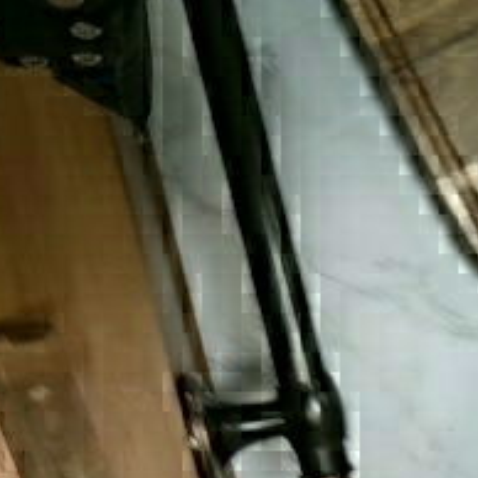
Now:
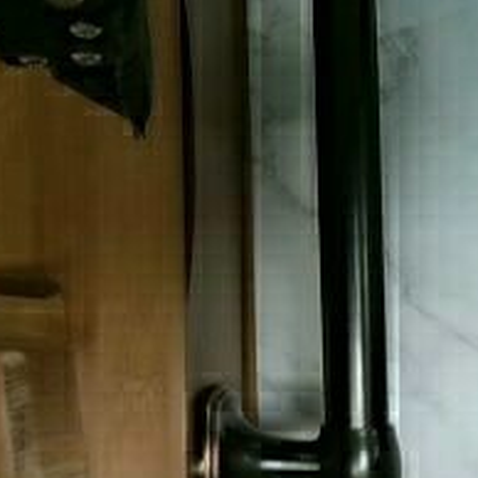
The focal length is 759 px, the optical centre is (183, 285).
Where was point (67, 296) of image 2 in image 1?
[58, 331]
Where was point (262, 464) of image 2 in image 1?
[240, 428]
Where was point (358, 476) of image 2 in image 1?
[314, 419]
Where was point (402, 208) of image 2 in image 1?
[293, 193]
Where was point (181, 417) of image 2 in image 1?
[175, 406]
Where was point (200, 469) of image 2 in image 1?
[195, 444]
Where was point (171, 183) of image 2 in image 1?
[127, 222]
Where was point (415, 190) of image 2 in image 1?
[300, 177]
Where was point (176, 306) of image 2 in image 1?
[152, 320]
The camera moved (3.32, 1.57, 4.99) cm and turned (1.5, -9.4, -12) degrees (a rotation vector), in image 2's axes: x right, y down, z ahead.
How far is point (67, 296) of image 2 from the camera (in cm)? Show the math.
Same point in image 1: (58, 331)
Lens distortion: small
Without the rotation = (58, 331) rotated by (-1.5, 9.4, 12) degrees = (174, 336)
Parallax in x = 174 − 67 = 107 px
Pixels from centre = 174 − 183 = -9 px
Depth = (focal length × move right − pixels from centre × move ahead) ÷ parallax = (759 × 3.32 − (-9) × 4.99) ÷ 107 = (2519.88 − (-44.91)) ÷ 107 = 2564.79 ÷ 107 = 24.0 cm
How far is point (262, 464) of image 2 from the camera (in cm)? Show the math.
Same point in image 1: (240, 428)
Lens distortion: small
Without the rotation = (240, 428) rotated by (-1.5, 9.4, 12) degrees = (333, 474)
Parallax in x = 333 − 262 = 71 px
Pixels from centre = 333 − 183 = 150 px
Depth = (focal length × move right − pixels from centre × move ahead) ÷ parallax = (759 × 3.32 − 150 × 4.99) ÷ 71 = (2519.88 − 748.5) ÷ 71 = 1771.38 ÷ 71 = 24.9 cm
